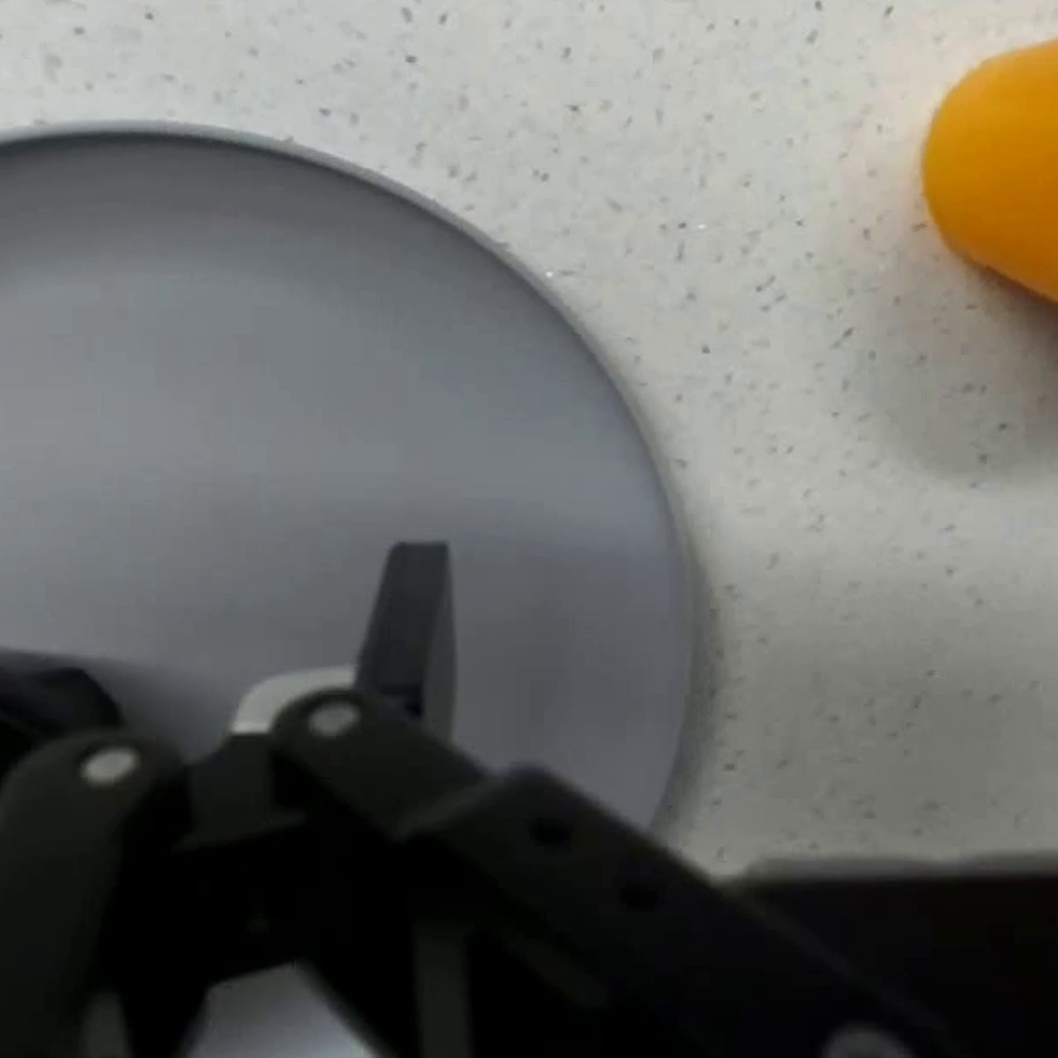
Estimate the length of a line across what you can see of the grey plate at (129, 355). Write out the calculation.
Actual size ≈ 14.2 cm
Opposite edges: (118, 699), (140, 128)
Size in the image = √((140 - 118)² + (699 - 128)²) = 571 px
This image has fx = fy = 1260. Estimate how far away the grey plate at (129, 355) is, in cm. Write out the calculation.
Depth = focal length × actual size / size in the image = 1260 × 14.2 / 571 = 31.3 cm
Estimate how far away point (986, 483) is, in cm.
35.7
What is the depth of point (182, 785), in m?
0.109
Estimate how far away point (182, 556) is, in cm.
31.4
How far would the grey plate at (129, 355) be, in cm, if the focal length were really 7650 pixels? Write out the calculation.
Depth = focal length × actual size / size in the image = 7650 × 14.2 / 571 = 190.2 cm
